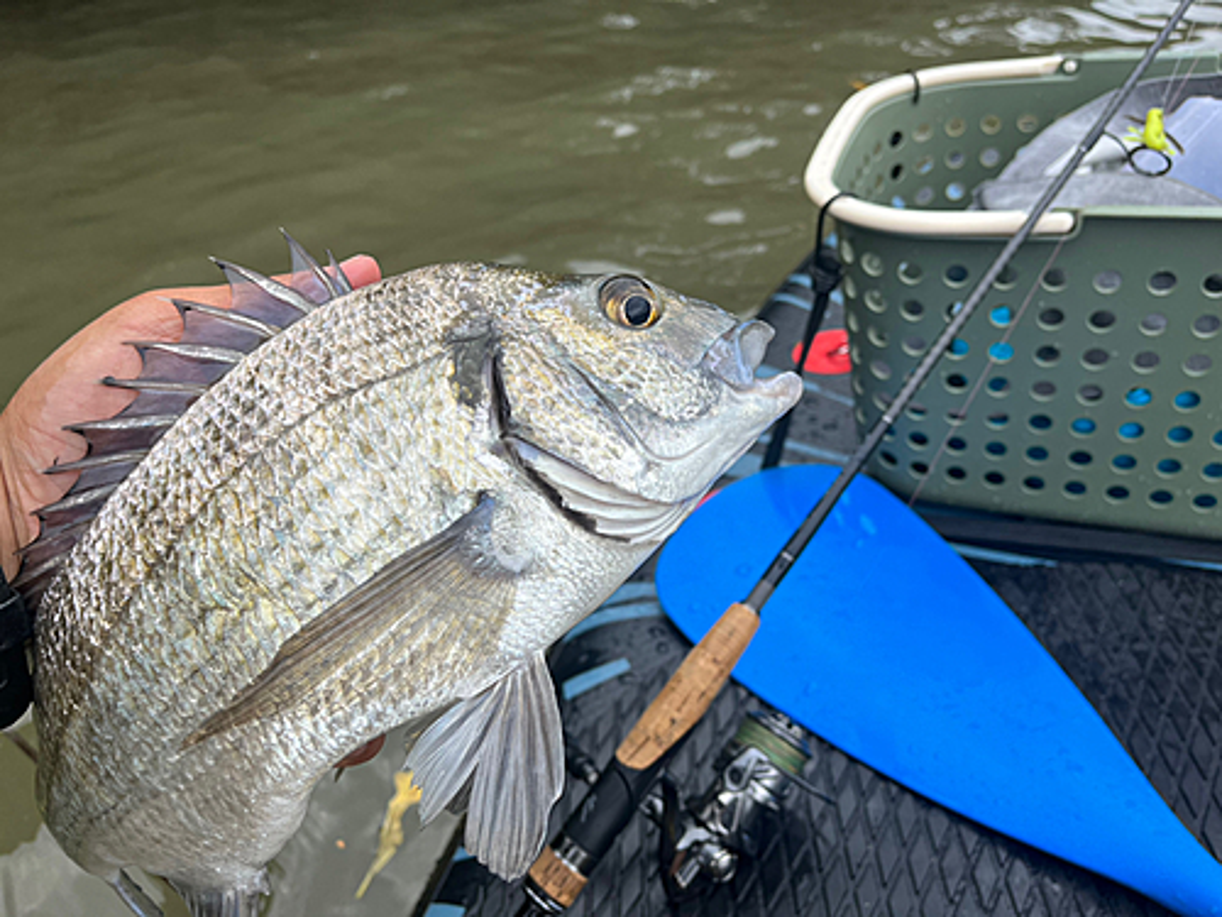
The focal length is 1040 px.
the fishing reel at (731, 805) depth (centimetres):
45.4
